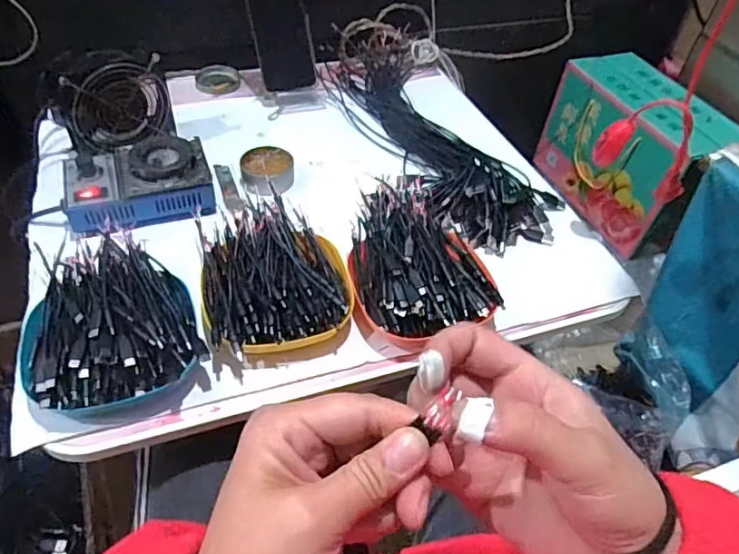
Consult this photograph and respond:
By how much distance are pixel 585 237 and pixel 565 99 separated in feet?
1.753

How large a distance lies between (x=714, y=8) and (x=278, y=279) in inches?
37.60

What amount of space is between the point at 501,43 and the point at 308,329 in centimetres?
71.3

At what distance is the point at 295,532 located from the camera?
0.657 ft

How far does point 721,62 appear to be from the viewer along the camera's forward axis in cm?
92.5

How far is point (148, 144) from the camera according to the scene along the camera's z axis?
605 millimetres

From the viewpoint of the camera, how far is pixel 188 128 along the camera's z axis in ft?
2.413

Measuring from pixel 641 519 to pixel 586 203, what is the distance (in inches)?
37.42

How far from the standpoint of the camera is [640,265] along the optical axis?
3.424 ft

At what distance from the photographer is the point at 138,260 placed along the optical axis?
50.6 cm

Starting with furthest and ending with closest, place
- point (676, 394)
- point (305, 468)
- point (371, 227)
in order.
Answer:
1. point (676, 394)
2. point (371, 227)
3. point (305, 468)

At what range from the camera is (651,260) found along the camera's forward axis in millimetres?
1027

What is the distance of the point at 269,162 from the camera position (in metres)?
0.661

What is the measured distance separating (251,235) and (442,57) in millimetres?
531

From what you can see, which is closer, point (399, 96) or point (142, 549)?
point (142, 549)

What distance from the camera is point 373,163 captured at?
2.343ft

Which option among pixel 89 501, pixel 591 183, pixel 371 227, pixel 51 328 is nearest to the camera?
pixel 51 328

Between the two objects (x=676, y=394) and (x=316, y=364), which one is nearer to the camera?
(x=316, y=364)

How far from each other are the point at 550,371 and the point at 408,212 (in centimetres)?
32.5

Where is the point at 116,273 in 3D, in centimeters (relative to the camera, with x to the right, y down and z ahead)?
(-22.3, -0.3, 48.6)

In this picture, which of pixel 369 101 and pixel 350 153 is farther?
pixel 369 101

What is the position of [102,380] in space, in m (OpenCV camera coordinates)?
(-0.208, 0.080, 0.428)

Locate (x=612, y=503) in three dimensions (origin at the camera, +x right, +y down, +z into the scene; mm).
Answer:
(97, 90, 219)
